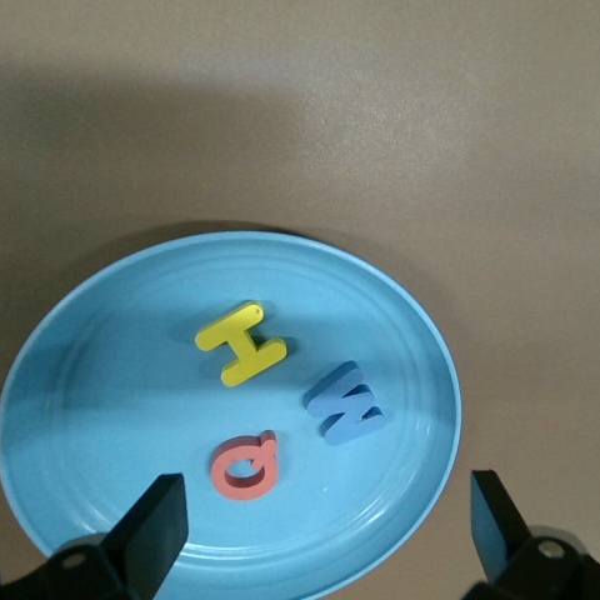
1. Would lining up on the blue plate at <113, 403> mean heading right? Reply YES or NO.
NO
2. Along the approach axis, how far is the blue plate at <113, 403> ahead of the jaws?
0.054 metres
